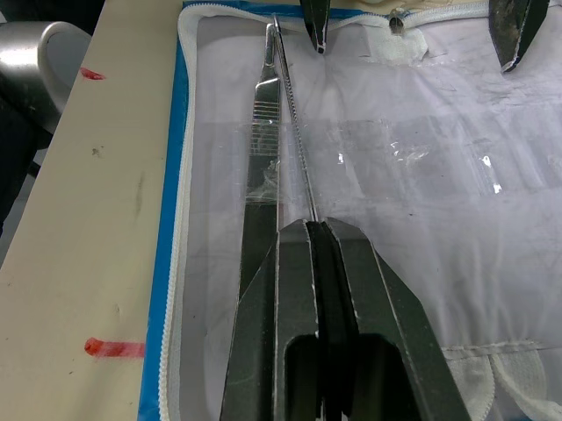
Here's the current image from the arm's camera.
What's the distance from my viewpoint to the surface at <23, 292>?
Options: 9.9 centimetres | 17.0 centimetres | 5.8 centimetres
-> 9.9 centimetres
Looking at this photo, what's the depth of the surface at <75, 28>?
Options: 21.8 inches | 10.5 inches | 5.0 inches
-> 10.5 inches
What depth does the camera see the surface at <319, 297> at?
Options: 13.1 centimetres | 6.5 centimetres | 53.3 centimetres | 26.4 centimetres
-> 6.5 centimetres
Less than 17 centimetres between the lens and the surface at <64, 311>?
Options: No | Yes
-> Yes
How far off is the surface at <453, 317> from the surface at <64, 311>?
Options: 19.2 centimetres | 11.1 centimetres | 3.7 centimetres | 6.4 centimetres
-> 11.1 centimetres
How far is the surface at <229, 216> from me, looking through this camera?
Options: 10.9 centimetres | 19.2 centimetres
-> 10.9 centimetres
